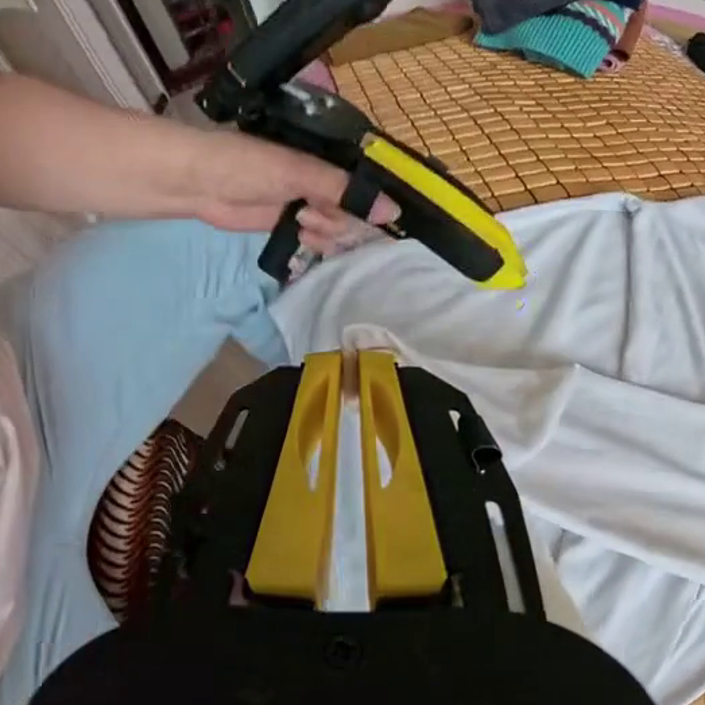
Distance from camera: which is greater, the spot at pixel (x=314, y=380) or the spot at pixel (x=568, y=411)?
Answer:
spot at pixel (x=568, y=411)
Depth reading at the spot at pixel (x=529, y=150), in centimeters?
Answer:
33.8
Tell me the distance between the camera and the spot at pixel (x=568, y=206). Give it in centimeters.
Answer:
29.4
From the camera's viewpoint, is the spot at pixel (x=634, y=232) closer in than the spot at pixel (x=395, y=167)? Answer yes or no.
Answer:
no
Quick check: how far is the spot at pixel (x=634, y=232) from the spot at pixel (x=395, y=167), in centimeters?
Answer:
25.7
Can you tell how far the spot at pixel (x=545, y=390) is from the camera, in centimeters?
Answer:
22.6
